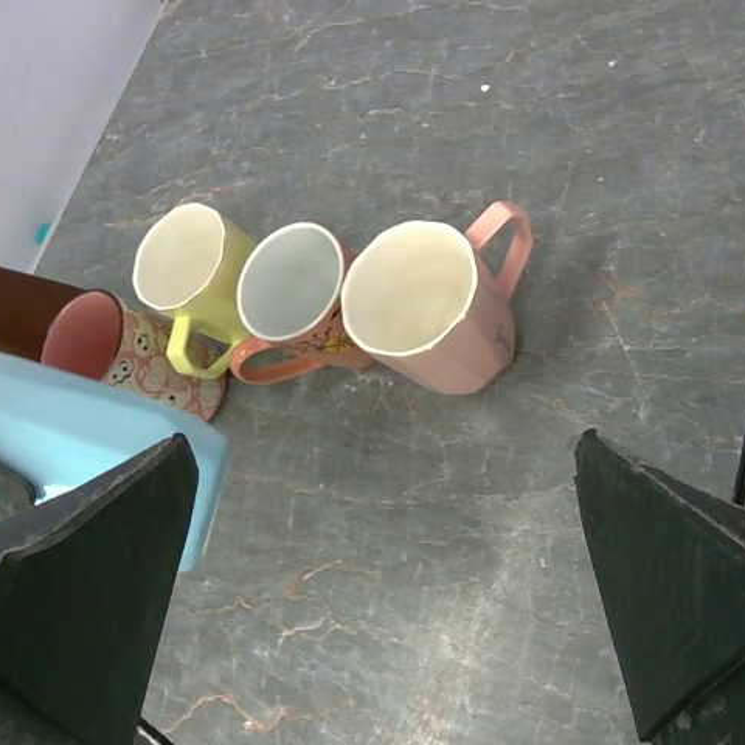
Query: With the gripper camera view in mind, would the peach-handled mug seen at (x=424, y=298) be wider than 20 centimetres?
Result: No.
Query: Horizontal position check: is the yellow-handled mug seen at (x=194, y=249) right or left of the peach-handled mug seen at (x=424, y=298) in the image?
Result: left
